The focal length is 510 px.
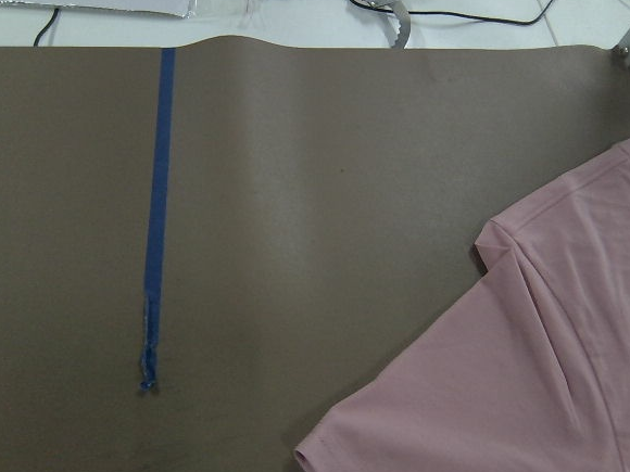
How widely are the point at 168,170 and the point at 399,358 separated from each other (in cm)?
19.0

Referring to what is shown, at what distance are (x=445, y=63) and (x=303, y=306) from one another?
9.22 inches

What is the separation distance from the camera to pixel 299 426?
0.886ft

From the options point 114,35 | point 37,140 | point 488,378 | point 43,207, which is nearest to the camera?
point 488,378

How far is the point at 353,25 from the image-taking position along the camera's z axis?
564 mm

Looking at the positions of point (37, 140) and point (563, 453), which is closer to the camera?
point (563, 453)

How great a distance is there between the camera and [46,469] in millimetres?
252

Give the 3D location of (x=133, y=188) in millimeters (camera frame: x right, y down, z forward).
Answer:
(-117, -31, 328)

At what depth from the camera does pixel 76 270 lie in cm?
30.0

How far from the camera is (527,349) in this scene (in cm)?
29.8

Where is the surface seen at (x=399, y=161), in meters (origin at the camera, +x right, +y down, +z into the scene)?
(0.059, -0.053, 0.355)

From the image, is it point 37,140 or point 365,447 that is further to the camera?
point 37,140

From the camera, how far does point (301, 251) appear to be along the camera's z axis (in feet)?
1.039

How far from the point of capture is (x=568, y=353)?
0.298 metres

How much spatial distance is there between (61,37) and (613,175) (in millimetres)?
525

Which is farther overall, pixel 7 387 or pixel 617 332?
pixel 617 332

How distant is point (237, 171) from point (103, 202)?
8.6 centimetres

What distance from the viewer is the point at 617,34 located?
59.8cm

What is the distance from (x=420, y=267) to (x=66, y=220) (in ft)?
0.728

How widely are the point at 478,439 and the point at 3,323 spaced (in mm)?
269

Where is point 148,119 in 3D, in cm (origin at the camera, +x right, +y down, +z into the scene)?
(-11.6, -8.1, 35.4)

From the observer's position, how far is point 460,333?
0.300m

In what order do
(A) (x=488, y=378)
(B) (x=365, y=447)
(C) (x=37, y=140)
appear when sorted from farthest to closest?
(C) (x=37, y=140), (A) (x=488, y=378), (B) (x=365, y=447)
